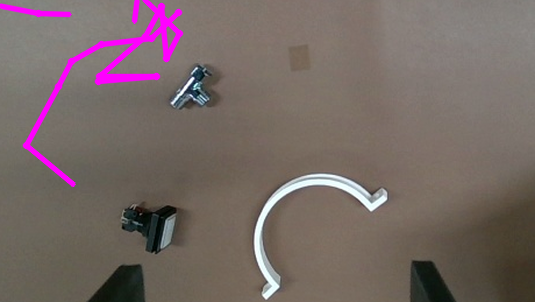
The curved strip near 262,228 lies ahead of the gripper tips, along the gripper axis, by 375 mm.
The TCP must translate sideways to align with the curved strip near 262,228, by 47 mm to the left.
